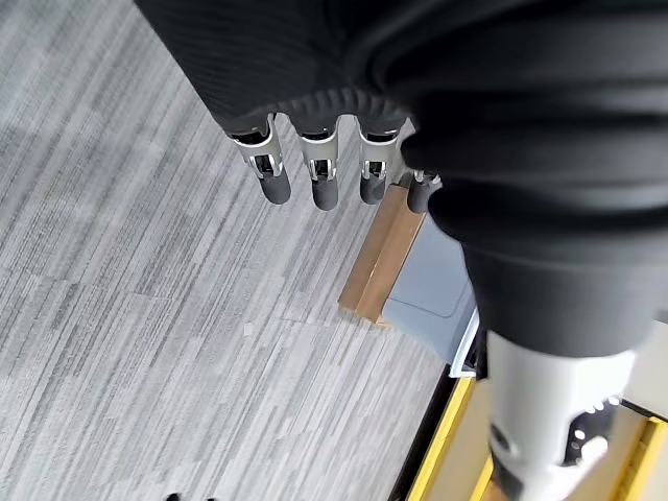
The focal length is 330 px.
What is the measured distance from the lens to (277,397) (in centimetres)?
82.8

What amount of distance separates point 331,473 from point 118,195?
3.636ft

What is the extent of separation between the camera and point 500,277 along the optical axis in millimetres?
61

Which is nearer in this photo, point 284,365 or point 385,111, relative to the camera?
point 385,111

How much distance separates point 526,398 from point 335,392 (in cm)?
100.1

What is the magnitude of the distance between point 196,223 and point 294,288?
267mm

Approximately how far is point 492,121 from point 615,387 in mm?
55

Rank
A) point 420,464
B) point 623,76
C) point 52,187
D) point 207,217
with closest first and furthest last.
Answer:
point 623,76 → point 52,187 → point 207,217 → point 420,464

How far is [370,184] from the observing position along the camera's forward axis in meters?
0.183

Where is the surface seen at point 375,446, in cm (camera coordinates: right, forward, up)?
(14.0, 135.1, -73.0)

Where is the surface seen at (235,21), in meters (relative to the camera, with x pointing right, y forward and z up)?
(-0.021, 0.066, 0.050)

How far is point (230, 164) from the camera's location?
565 millimetres

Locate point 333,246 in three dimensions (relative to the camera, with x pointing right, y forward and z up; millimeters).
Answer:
(-19, 794, 55)

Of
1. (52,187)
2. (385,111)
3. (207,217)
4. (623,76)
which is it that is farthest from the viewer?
(207,217)

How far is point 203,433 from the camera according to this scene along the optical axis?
70.6 cm

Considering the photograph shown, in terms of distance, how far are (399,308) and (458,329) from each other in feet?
0.474

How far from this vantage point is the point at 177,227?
0.543 metres

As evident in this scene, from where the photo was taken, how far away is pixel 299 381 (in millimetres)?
866

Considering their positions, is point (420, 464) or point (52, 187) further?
point (420, 464)

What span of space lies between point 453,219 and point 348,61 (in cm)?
3.8

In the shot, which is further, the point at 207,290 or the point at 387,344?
the point at 387,344

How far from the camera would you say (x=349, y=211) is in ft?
2.604

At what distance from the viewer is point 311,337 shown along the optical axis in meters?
0.842
